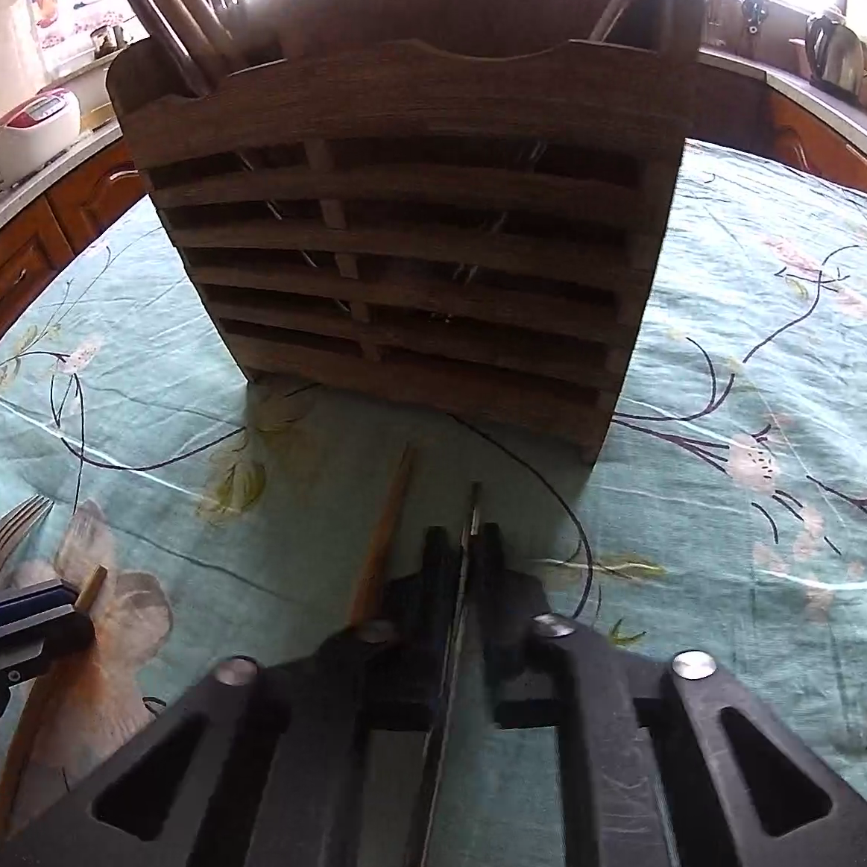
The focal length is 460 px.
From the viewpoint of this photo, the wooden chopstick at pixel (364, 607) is 0.119 m away.
